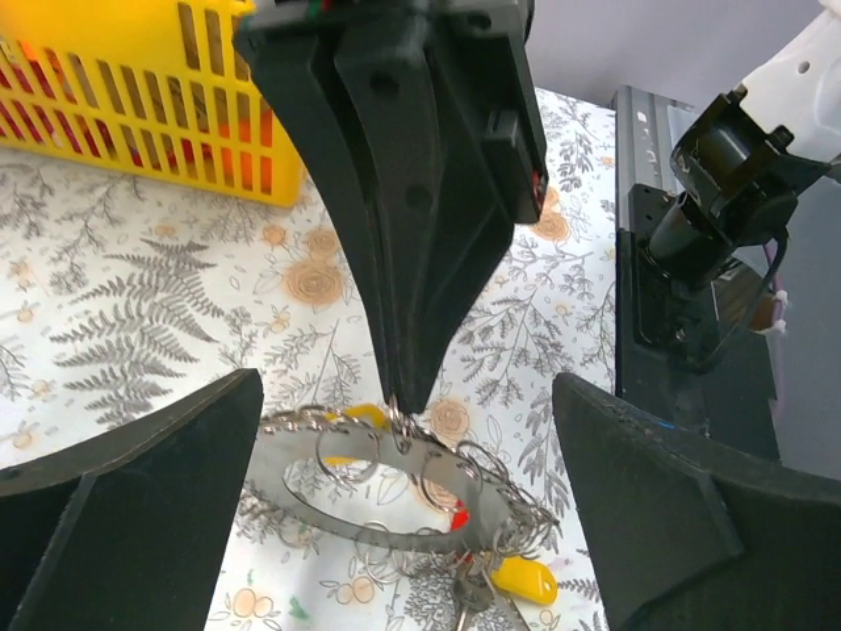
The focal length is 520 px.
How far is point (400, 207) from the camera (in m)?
0.148
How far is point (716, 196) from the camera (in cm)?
35.7
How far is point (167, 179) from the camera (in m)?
0.402
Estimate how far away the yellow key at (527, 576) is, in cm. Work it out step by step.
Physical size ≈ 1.9 cm
Edges: (520, 596), (533, 561)
Size in the image = √((533 - 520)² + (596 - 561)²) = 37 px
Depth = focal length × physical size / size in the image = 520 × 1.9 / 37 = 26.7 cm
